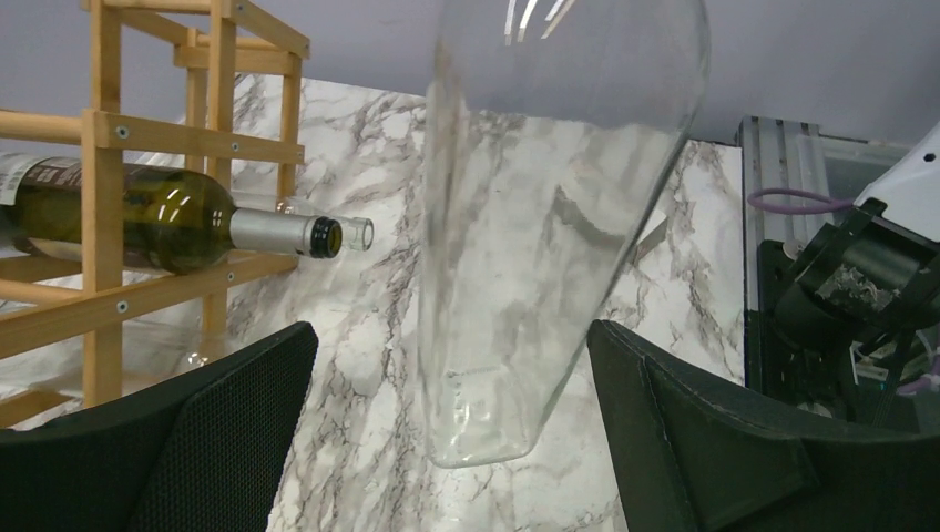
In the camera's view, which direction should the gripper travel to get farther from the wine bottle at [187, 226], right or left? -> right
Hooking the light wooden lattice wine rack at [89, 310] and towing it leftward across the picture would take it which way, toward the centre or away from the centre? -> away from the centre
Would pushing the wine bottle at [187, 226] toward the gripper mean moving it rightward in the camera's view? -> yes
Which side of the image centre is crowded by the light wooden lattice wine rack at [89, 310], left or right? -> left
